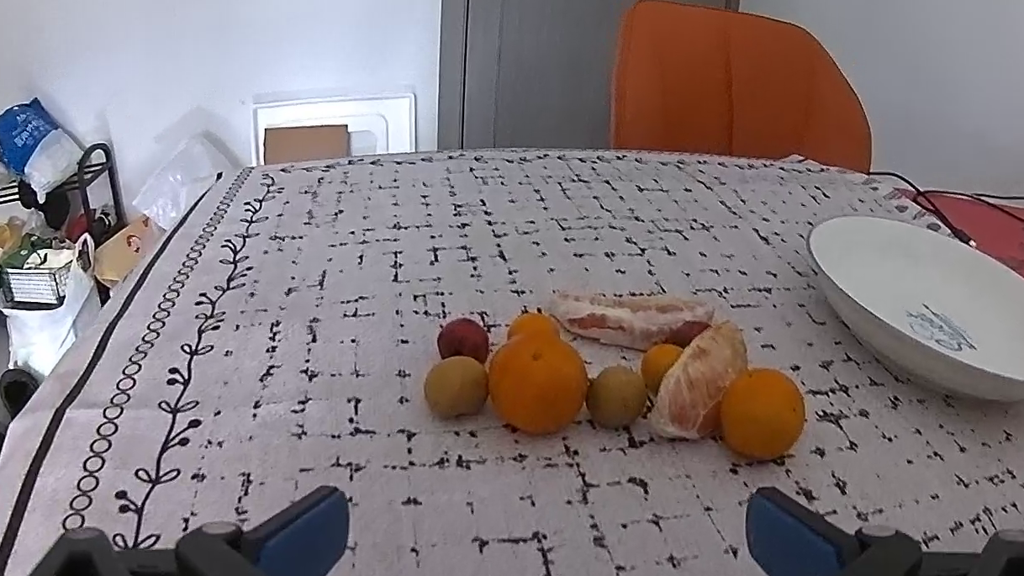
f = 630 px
If you cropped inward from the right edge of this photo, which would be cut off first, the small red fruit at (463,340) or the smaller orange at (762,414)?
the smaller orange

If the image is turned a quarter turn clockwise, does the large orange at (538,384) end up higher or lower than the smaller orange at (762,414)?
higher

